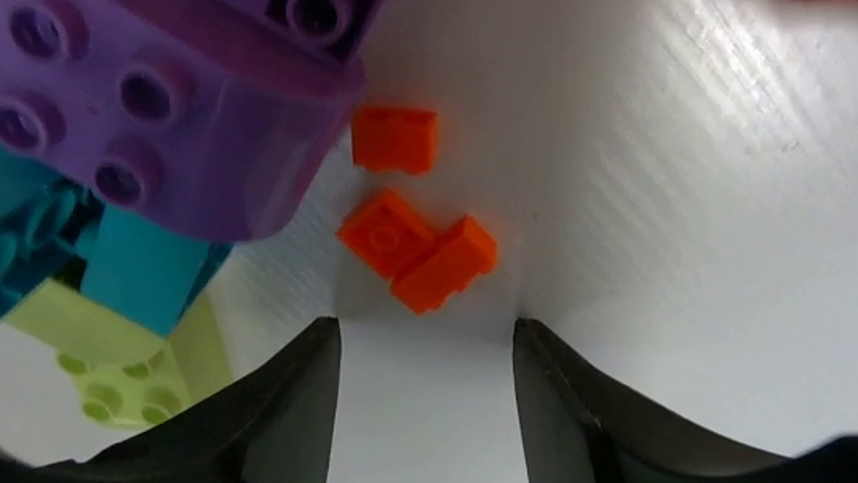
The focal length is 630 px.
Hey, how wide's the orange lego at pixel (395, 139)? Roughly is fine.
12 mm
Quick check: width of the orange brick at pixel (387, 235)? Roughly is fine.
16 mm
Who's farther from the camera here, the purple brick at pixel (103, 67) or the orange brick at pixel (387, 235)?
The orange brick
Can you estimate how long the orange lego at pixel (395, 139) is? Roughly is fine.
17 mm
